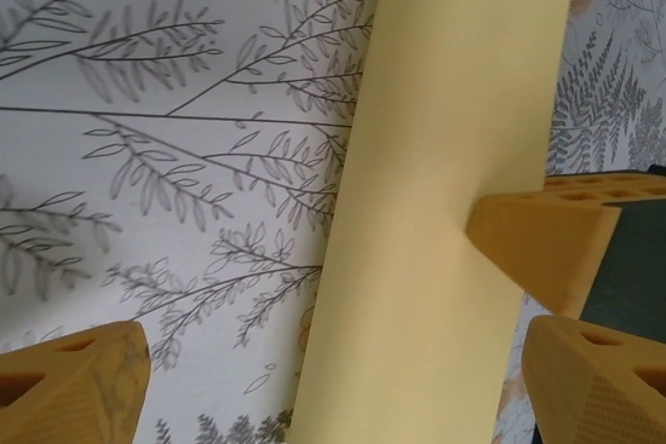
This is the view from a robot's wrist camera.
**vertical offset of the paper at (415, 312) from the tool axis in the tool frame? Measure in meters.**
down: 0.032

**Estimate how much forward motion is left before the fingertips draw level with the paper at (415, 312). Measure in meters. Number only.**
0.044

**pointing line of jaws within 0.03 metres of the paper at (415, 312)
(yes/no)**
No

